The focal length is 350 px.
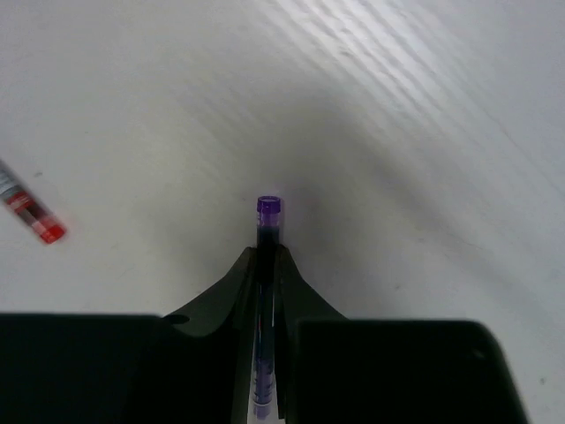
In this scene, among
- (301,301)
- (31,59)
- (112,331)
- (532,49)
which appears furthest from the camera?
(31,59)

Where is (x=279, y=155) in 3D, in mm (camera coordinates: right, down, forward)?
(-1, -25, 139)

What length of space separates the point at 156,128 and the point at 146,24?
0.04 m

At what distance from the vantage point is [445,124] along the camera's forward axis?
0.419 ft

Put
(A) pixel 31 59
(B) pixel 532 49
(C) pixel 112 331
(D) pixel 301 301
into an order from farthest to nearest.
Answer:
(A) pixel 31 59 → (B) pixel 532 49 → (D) pixel 301 301 → (C) pixel 112 331

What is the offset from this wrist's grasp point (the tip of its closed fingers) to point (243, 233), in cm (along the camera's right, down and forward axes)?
(-1.1, -0.9, 0.3)

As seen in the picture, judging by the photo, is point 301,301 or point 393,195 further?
point 393,195

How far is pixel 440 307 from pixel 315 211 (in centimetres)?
7.1

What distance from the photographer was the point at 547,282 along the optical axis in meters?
0.14

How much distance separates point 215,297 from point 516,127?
0.12 m

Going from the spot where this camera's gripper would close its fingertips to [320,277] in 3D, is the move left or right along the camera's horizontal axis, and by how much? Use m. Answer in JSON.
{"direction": "right", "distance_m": 0.023}

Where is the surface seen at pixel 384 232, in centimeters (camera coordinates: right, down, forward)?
(4.2, 0.6, 14.4)

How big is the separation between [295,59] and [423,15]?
1.81 inches

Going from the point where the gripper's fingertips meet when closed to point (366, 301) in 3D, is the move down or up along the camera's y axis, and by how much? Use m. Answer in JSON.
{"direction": "down", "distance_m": 0.021}

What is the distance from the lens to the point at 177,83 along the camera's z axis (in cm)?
13.5

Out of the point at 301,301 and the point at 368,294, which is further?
the point at 368,294

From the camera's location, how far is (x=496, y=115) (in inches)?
4.90

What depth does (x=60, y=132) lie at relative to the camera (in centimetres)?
14.8

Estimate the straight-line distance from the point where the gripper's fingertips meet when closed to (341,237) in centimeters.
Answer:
3.2

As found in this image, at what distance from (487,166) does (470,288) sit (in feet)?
0.17

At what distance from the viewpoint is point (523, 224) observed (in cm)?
13.6

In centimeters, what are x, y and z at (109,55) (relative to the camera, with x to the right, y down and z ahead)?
(-6.8, -6.4, 13.5)

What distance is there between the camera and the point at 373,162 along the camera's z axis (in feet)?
0.44

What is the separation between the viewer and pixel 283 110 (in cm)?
13.3

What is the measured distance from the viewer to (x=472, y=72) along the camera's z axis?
0.12m

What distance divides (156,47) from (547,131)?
0.15 metres

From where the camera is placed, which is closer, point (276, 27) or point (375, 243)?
point (276, 27)
